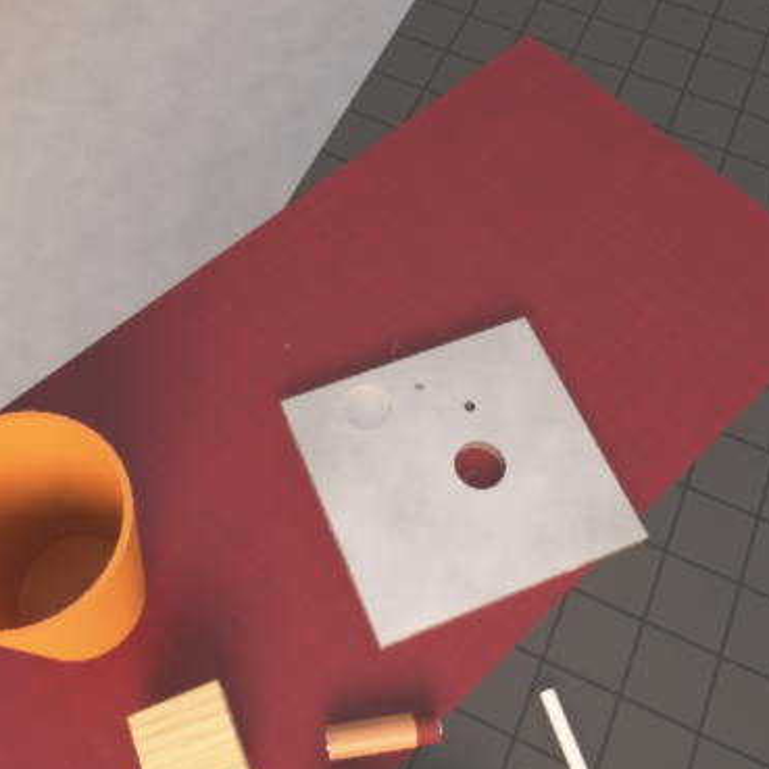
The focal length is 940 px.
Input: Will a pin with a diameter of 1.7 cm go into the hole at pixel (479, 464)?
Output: yes
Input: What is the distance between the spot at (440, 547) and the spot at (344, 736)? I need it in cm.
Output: 9.9
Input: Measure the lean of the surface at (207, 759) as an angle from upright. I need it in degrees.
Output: 90
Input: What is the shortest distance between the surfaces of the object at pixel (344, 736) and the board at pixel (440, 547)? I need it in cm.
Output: 3.0
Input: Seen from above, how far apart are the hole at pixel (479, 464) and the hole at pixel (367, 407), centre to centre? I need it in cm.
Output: 6.5
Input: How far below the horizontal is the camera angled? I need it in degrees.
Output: 63
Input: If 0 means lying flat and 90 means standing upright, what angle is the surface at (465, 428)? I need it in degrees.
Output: 0
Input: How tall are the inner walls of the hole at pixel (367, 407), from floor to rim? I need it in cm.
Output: 0.4
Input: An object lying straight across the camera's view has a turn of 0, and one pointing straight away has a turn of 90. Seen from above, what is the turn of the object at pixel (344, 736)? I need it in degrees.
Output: 10
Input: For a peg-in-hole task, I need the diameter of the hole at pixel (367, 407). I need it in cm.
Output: 2.6
